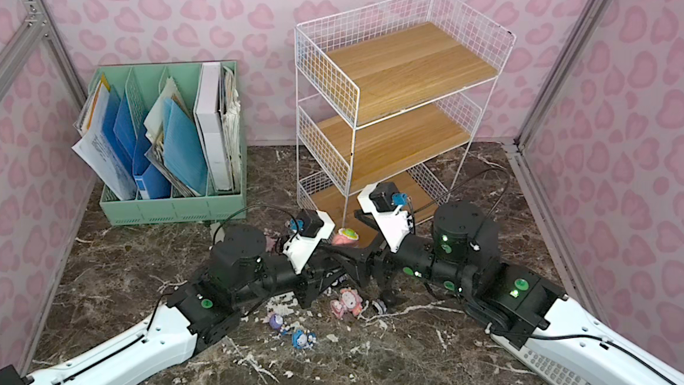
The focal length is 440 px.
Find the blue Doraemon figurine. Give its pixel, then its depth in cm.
(301, 340), 86.0 cm
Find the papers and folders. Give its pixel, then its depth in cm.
(178, 150), 95.7 cm
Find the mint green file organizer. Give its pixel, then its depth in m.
(185, 208), 1.031 m
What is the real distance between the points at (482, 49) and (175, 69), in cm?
66.6
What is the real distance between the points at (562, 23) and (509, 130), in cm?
33.0
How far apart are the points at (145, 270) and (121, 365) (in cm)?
52.8
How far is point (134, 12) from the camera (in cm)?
98.3
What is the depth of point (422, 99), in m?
0.724
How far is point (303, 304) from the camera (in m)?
0.651
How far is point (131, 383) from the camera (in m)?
0.498
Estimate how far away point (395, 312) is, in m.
0.921
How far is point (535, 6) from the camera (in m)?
0.967
